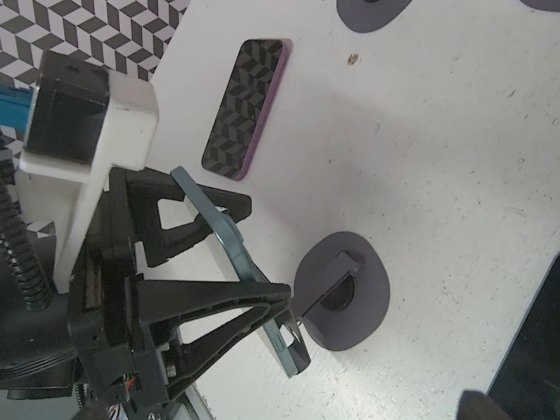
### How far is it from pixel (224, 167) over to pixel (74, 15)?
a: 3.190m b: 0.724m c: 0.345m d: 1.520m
c

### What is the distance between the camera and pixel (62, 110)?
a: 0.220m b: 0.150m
b

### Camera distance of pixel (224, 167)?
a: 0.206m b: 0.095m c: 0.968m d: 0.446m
d

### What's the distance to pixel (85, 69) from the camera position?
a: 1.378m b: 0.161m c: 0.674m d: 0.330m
b

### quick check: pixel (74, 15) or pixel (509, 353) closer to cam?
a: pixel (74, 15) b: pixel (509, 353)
b

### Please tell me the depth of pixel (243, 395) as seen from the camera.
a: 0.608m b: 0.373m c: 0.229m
b

